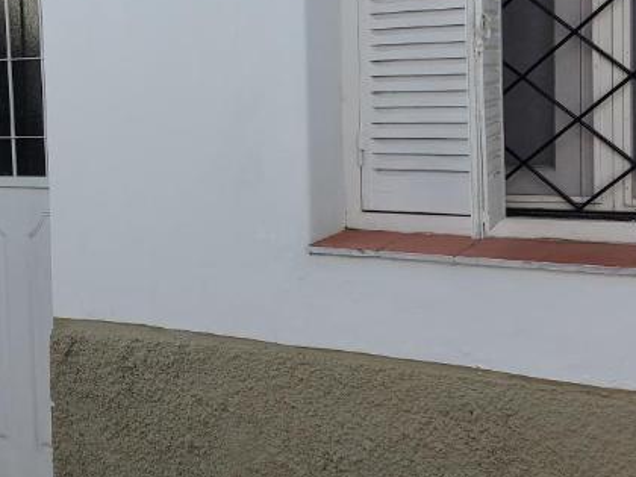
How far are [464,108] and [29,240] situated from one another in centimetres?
206

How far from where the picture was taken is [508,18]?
3289 millimetres

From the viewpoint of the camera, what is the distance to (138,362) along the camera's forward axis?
12.1 feet

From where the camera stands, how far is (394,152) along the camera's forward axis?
3.43 m

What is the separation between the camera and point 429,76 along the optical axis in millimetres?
3323

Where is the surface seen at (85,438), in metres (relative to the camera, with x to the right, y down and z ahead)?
(-0.83, 0.71, 3.89)

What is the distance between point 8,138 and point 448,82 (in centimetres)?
208

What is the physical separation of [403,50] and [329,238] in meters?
0.64

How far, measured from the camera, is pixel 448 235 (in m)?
3.37

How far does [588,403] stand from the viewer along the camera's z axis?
294 cm

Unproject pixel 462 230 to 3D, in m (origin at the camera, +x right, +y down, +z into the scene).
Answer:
(0.45, -0.03, 3.36)

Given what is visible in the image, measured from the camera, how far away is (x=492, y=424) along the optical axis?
121 inches

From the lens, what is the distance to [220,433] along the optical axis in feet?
11.7

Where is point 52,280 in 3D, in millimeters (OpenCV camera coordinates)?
(-1012, 158, 4085)

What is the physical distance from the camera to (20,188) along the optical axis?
443cm
